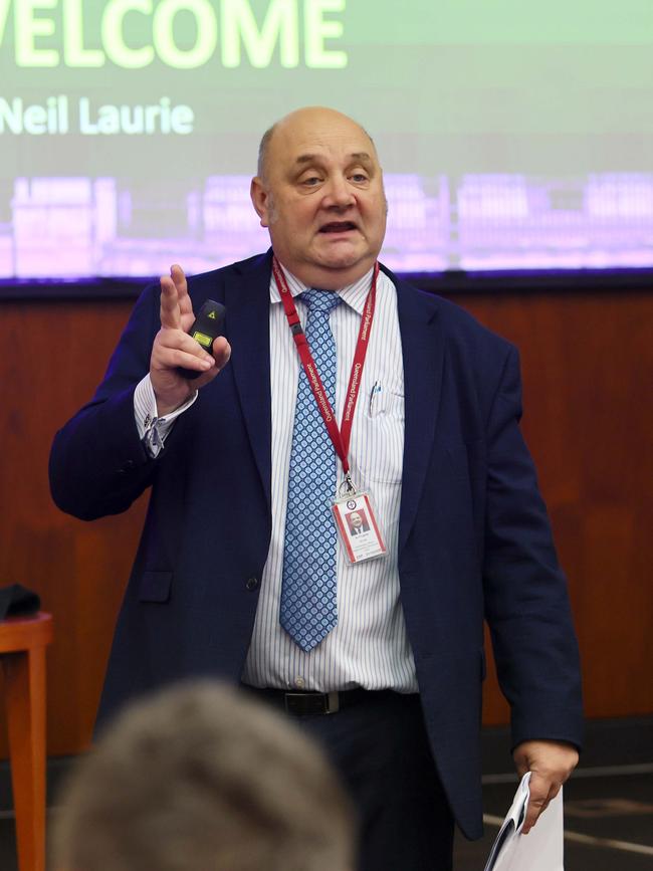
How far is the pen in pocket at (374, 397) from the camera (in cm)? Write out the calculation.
Endpoints: (375, 380), (375, 417)
Real size ≈ 4.8 cm
Apparent size = 417 - 380 = 37 px
Focal length ≈ 6250 px
Depth = focal length · real size / apparent size = 6250 · 4.8 / 37 = 810.8 cm
